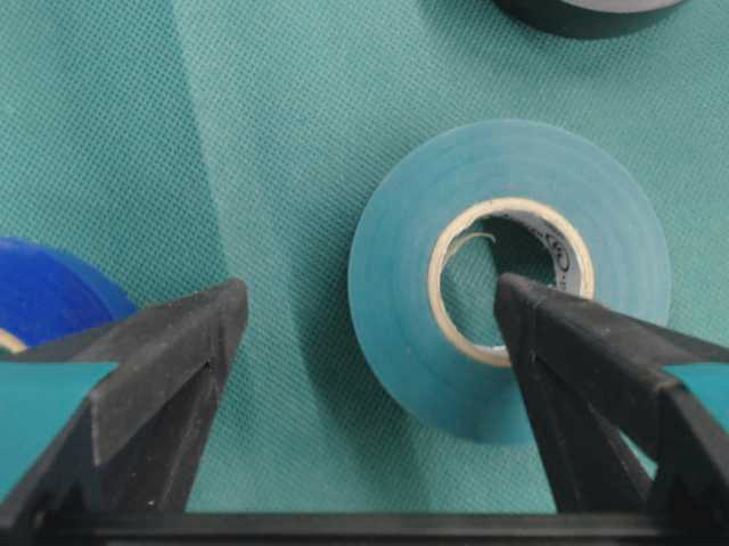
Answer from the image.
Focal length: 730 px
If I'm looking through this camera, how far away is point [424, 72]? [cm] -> That's 18.3 cm.
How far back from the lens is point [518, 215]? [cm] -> Depth: 16.9 cm.
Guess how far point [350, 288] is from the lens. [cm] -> I'd estimate 16.2 cm.
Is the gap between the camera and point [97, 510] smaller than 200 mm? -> Yep.
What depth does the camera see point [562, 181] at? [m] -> Depth: 0.165 m.
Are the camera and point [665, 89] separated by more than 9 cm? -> Yep.
